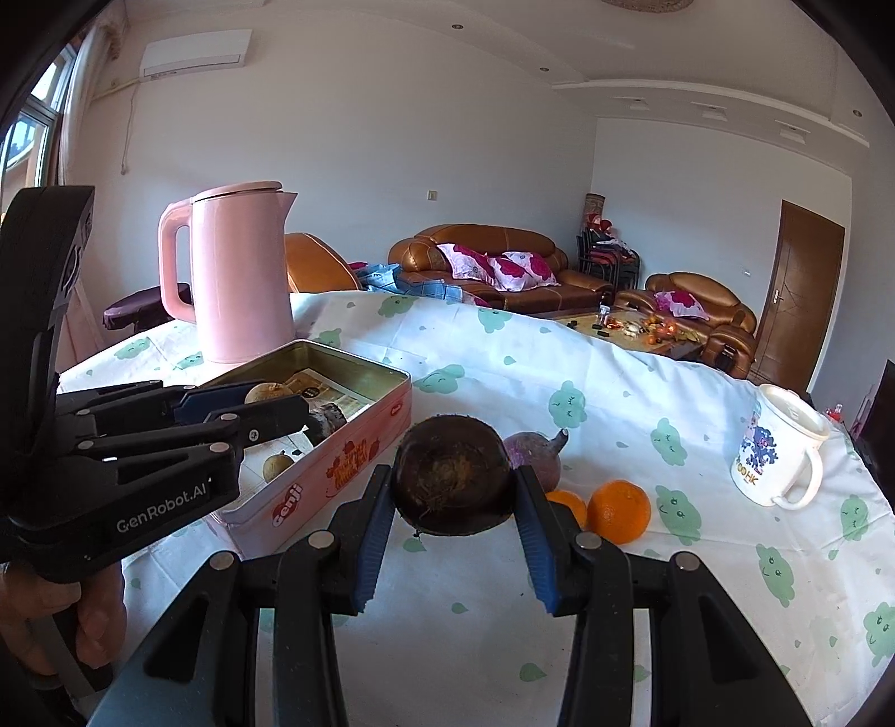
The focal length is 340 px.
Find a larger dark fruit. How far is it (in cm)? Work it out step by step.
Location: (452, 478)
Opposite edges: (392, 475), (512, 475)
Apparent span = 512 - 392 = 120 px
Physical span ~ 4.0 cm
Depth = focal length * physical span / apparent span = 340 * 4.0 / 120 = 11.3 cm
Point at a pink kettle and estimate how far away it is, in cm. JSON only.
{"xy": [240, 311], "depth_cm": 34.5}
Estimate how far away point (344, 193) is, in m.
2.210
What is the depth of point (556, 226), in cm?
369.6
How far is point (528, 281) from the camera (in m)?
2.707
